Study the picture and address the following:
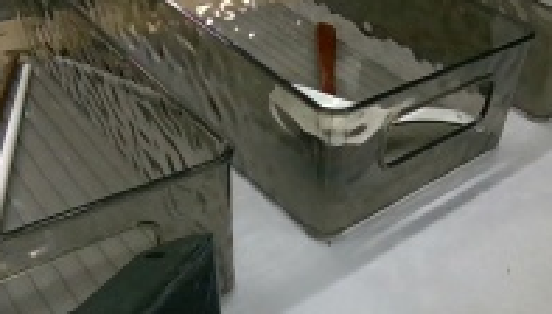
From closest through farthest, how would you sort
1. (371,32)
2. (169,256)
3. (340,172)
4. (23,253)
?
(169,256) → (23,253) → (340,172) → (371,32)

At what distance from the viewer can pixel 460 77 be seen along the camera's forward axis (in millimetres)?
295

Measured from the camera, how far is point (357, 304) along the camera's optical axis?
272 mm

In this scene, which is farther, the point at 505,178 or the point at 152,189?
the point at 505,178

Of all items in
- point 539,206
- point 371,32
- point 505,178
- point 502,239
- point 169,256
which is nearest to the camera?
point 169,256

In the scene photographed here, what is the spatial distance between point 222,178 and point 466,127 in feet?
0.52

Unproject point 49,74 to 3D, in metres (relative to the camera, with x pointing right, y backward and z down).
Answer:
(-0.135, -0.414, -0.049)

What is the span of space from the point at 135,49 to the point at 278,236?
15.8cm

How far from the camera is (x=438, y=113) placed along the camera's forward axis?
0.35 m

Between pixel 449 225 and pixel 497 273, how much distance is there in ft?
0.13

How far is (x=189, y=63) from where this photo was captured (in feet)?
1.13

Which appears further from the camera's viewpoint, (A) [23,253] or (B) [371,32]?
(B) [371,32]

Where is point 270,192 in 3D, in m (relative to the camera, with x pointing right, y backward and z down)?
(-0.002, -0.322, 0.018)

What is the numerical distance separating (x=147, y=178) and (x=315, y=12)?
0.22 metres

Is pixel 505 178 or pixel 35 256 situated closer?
pixel 35 256

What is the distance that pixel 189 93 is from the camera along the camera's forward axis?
358 millimetres

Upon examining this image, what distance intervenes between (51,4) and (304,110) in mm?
167

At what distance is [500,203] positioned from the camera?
1.075 ft

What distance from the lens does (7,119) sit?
37.9 cm

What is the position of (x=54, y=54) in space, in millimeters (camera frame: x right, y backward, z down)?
(-124, -391, -57)

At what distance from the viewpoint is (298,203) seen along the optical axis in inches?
11.91

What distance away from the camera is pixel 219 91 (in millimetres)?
326

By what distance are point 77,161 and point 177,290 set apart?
0.915 feet
